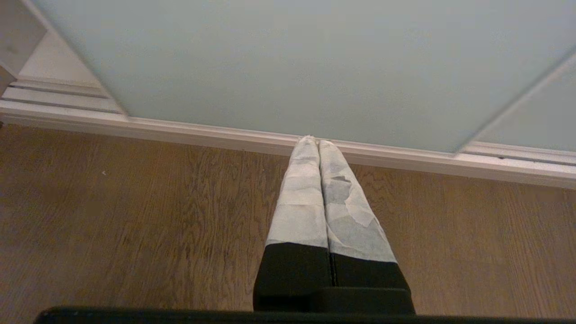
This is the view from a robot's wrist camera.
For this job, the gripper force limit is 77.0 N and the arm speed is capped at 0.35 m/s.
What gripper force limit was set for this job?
The gripper force limit is 77.0 N.
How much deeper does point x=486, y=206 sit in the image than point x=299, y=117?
10.9 cm
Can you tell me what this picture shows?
A closed gripper with pale, worn wrapping on its black fingers points over a brown wooden floor toward pale, frosted-looking sliding panels set in a light track.
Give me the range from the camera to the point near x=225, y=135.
71.4 cm
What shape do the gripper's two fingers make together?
A tapered, pointed wedge
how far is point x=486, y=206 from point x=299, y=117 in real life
53.0 cm
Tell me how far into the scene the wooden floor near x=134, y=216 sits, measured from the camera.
67.8 cm
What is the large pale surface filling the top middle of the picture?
It looks like a frosted sliding door panel.
